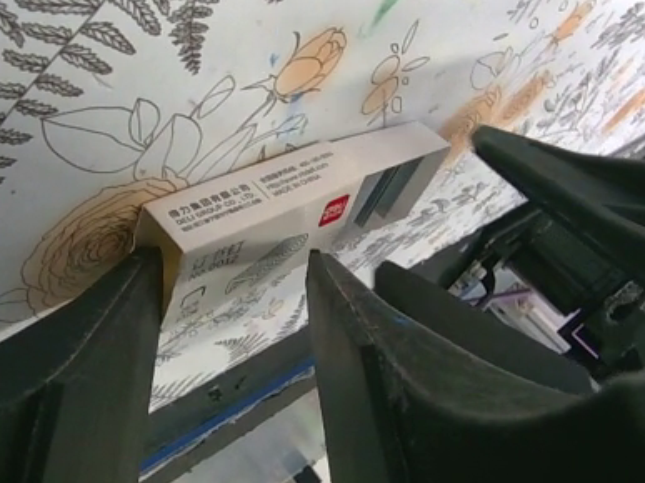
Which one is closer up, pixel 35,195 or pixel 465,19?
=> Pixel 35,195 is the nearer one.
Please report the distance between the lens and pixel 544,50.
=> I'd say 23.7 centimetres.
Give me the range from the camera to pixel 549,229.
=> Depth: 49.7 centimetres.
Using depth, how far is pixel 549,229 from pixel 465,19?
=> Approximately 35.1 centimetres.
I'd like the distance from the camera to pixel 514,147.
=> Around 17.5 centimetres.
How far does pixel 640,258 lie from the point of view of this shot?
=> Pixel 640,258 sits about 15.6 centimetres away.
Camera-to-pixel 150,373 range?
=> Roughly 13.1 centimetres from the viewpoint.
